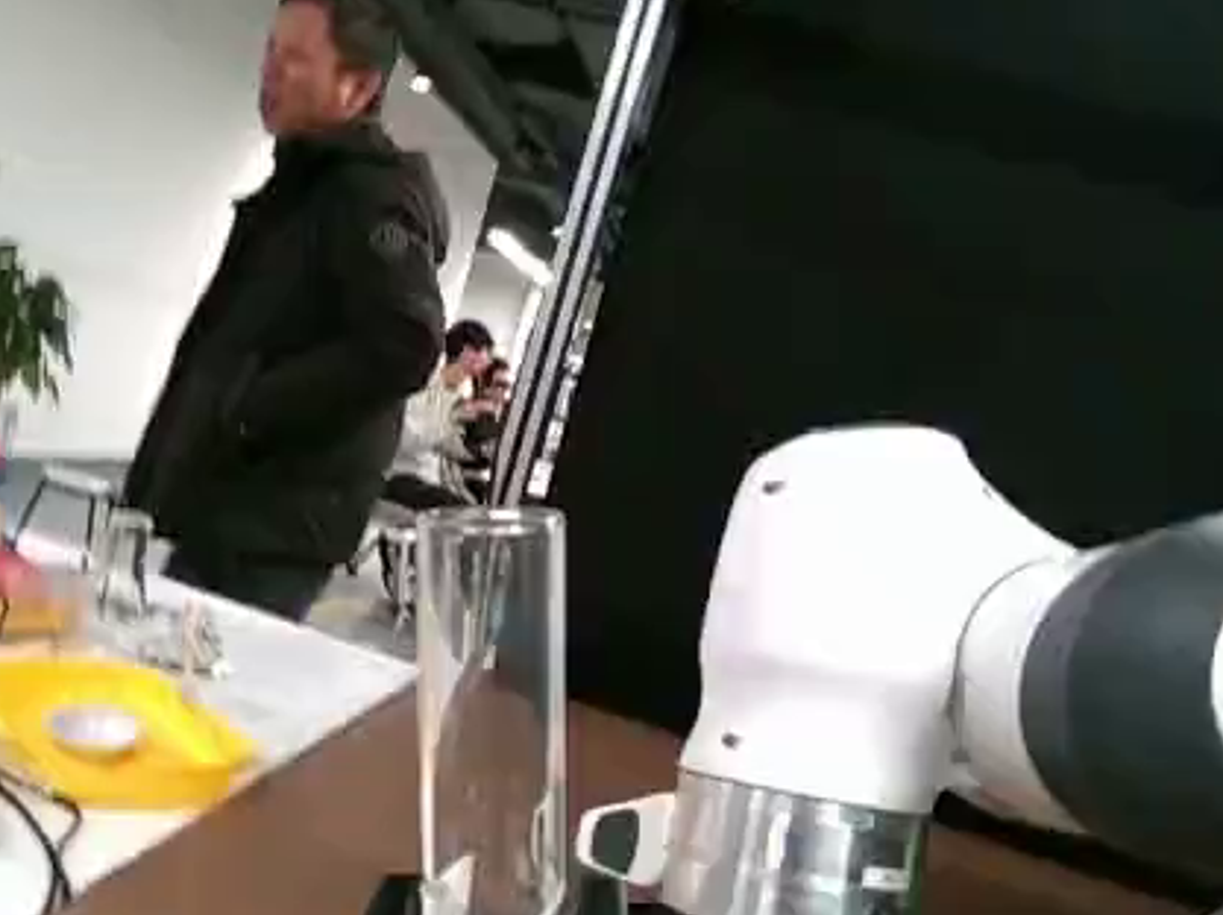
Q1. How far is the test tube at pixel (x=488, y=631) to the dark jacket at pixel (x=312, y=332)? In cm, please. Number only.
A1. 142.8

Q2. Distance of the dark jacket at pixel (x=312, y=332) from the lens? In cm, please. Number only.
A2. 150.2

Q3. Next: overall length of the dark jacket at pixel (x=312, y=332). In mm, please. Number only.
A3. 630

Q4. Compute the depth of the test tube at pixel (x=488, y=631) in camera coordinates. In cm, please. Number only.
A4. 14.7

